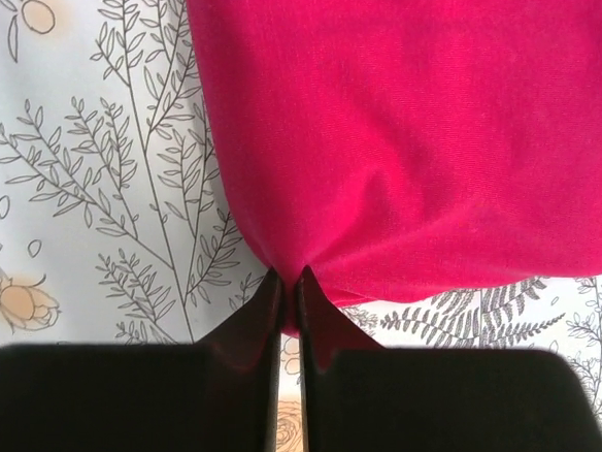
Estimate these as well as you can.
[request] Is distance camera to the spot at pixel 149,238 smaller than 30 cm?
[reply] yes
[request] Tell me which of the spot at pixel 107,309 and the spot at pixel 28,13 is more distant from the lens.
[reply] spot at pixel 107,309
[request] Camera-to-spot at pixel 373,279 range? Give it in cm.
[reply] 15.5
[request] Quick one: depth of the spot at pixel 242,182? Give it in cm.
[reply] 13.1
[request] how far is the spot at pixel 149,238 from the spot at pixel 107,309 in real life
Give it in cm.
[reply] 3.1
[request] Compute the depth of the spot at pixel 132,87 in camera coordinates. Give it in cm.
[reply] 12.1
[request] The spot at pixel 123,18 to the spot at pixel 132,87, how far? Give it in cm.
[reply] 1.9
